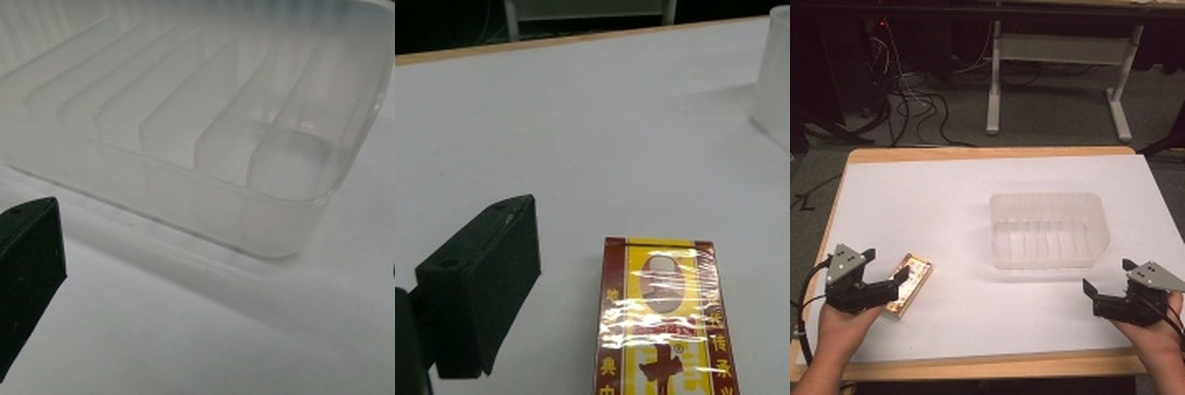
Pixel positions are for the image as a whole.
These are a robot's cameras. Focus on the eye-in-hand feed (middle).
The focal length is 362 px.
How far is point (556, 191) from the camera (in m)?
0.250
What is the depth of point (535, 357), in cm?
17.2
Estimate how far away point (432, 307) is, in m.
0.065
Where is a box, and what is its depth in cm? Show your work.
Location: (668, 322)
Edges: (600, 315), (724, 315)
Span in pixels = 724 - 600 = 124 px
Actual span ~ 5.8 cm
Depth = focal length * actual span / span in pixels = 362 * 5.8 / 124 = 16.9 cm
